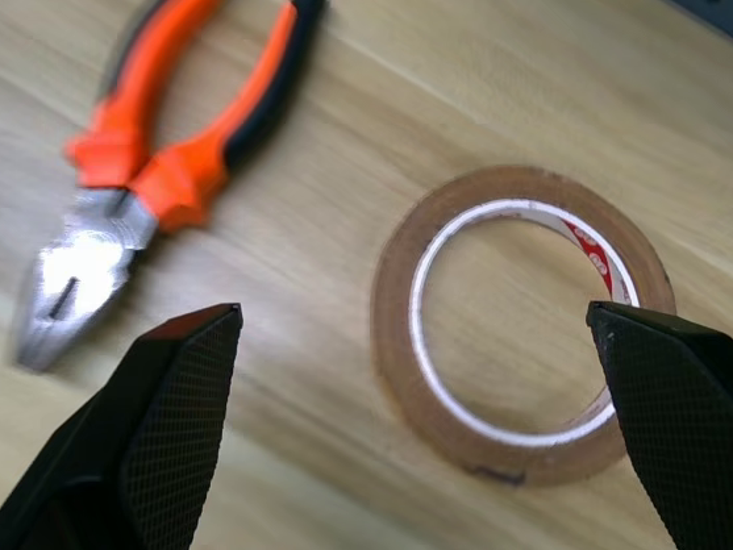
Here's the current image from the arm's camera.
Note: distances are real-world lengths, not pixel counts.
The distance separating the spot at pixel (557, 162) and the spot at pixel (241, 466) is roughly 15.7 centimetres.
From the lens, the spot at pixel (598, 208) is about 19.3 centimetres away.
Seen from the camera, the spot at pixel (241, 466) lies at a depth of 16.3 centimetres.
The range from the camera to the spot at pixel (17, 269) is 16.1 centimetres.
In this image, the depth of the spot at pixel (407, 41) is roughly 20.1 centimetres.
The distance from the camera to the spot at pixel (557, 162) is 19.9 centimetres.
